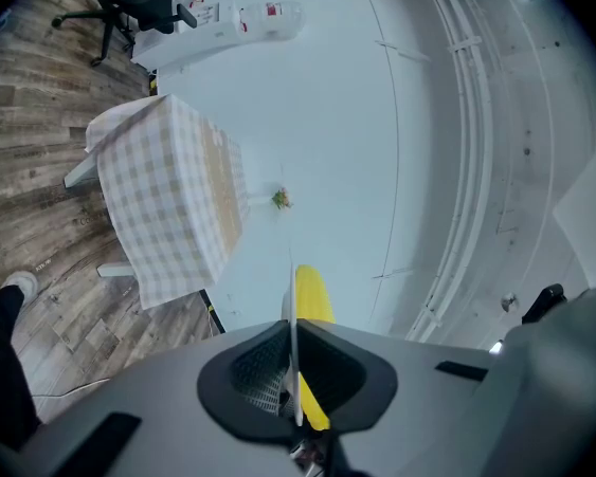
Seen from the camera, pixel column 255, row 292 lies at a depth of 1.68 m.
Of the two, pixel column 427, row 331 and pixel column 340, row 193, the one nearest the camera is pixel column 340, row 193.
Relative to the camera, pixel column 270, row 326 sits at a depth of 0.09 m.
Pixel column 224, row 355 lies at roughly 0.06 m from the camera.
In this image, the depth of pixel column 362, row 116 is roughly 1.16 m.
